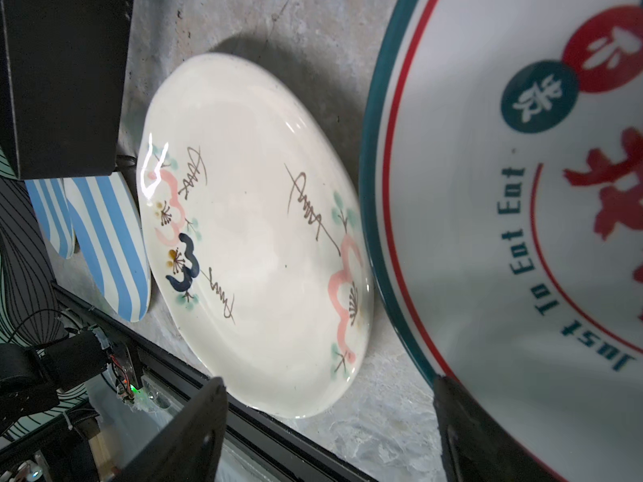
what depth is the red-character plate seen at (538, 208) at
Measure in centimetres. A rough figure will do. Digits only.
8
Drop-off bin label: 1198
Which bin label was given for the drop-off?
The drop-off bin label is 1198.
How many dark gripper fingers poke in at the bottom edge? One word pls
Two
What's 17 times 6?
It's 102
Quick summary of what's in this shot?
A cream oval plate with a floral pattern lies on a grey surface next to a larger white plate with a green and red rim, with blue-striped pieces, a black box-like object and some wiring to the left.
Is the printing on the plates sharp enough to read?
Yes, reasonably sharp
